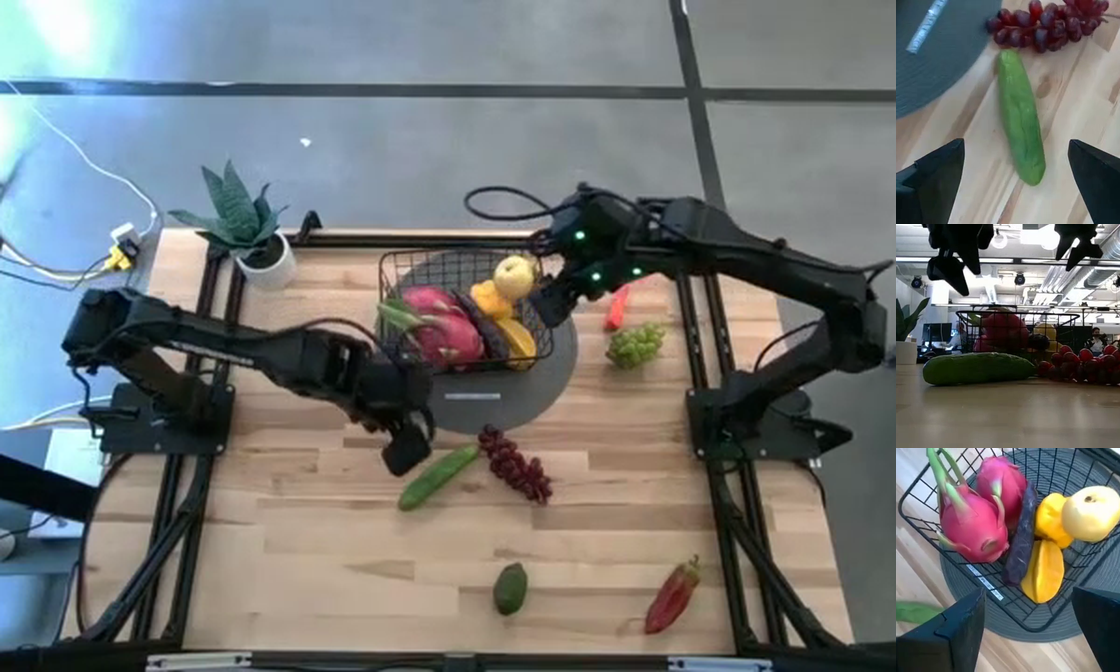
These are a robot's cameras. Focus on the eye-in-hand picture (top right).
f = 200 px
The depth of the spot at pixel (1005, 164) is 25.1 centimeters.
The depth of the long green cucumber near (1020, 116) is 22.2 centimeters.
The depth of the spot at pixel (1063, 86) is 27.6 centimeters.
